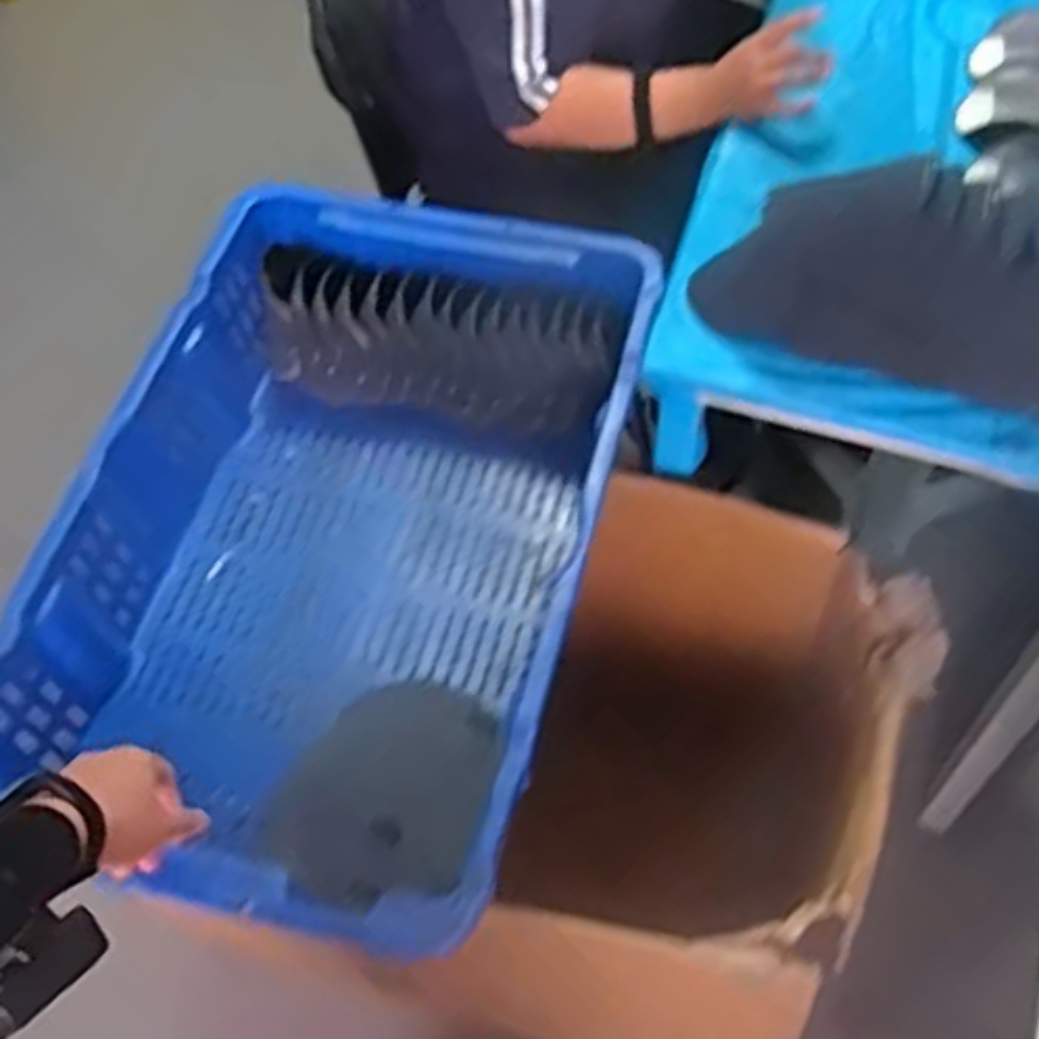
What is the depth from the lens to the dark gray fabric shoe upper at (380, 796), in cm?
99.7
